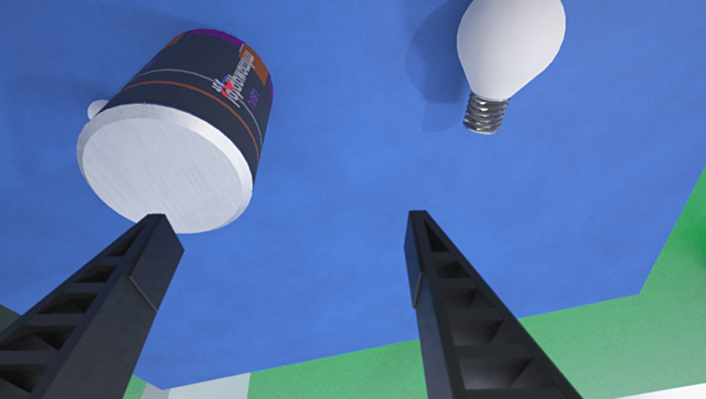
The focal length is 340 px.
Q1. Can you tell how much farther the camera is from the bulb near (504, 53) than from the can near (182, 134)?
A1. Approximately 4.3 centimetres

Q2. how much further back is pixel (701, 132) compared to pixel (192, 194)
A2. Approximately 13.6 centimetres

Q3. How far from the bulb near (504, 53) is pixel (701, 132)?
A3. Approximately 24.8 centimetres

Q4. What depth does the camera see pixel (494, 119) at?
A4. Approximately 22.8 centimetres

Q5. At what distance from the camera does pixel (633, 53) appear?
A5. Approximately 24.5 centimetres

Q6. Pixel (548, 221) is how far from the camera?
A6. Approximately 35.9 centimetres

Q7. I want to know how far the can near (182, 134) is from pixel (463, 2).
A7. Approximately 18.5 centimetres

